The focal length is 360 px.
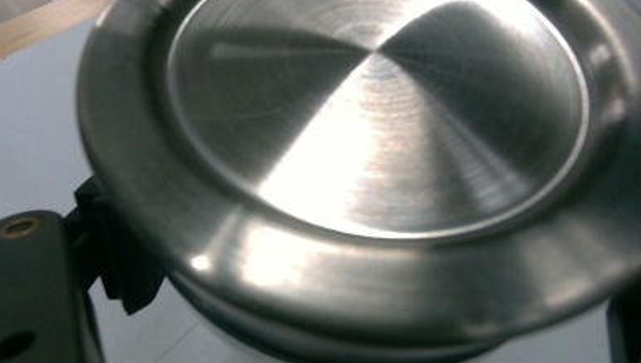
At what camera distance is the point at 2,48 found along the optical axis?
313 mm

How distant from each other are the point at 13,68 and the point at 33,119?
2.86 inches

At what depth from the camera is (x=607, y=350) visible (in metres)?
0.172

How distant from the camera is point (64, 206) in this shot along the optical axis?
0.690ft

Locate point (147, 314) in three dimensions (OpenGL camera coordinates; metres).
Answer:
(-0.089, -0.068, -0.180)

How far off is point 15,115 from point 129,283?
0.842 ft

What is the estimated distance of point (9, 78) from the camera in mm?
276

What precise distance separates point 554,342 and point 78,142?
0.305 m

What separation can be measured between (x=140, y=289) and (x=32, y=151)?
0.217m

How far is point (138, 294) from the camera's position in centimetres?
8.5

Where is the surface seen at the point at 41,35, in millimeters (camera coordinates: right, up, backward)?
(-265, 139, -326)

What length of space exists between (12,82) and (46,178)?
115 millimetres

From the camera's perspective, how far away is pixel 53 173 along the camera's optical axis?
224 mm

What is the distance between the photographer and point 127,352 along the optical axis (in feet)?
0.556

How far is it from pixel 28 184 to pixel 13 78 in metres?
0.120

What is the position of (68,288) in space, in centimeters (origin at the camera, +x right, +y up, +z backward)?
(-4.2, -1.8, -5.8)

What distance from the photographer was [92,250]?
0.077 metres

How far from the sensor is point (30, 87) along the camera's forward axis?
0.269m
